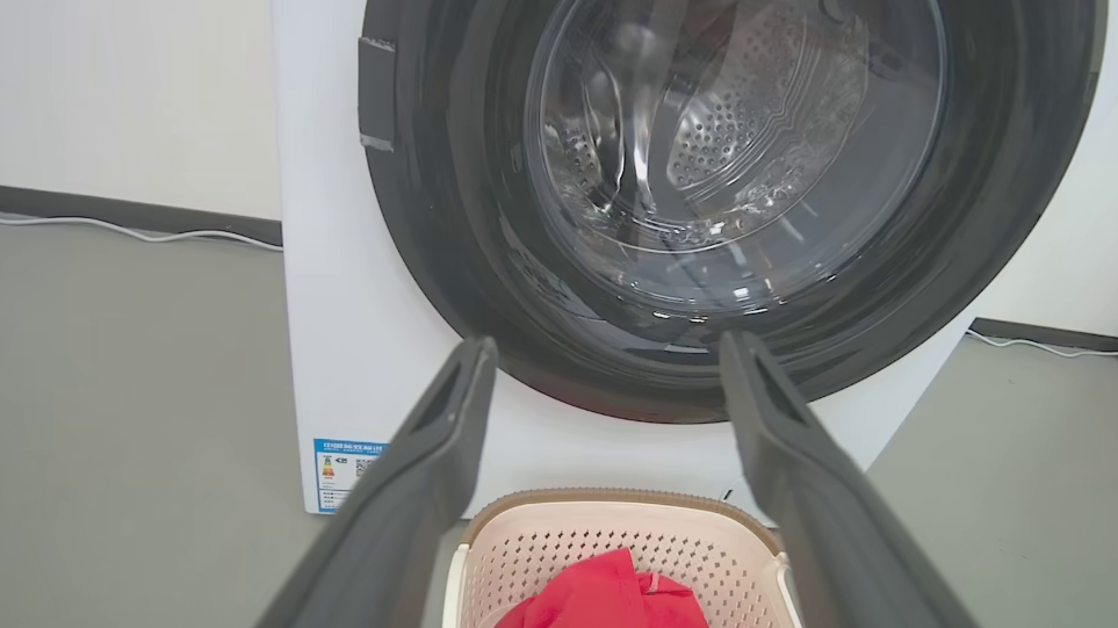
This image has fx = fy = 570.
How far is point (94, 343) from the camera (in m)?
0.656
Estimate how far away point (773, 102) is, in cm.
40.2
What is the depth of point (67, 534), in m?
0.472
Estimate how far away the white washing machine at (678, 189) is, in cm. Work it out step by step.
Actual size ~ 52.5 cm
Edges: (282, 189), (1054, 189)
Apparent size = 1054 - 282 = 772 px
Distance from the camera = focal length * actual size / apparent size = 570 * 52.5 / 772 = 38.8 cm
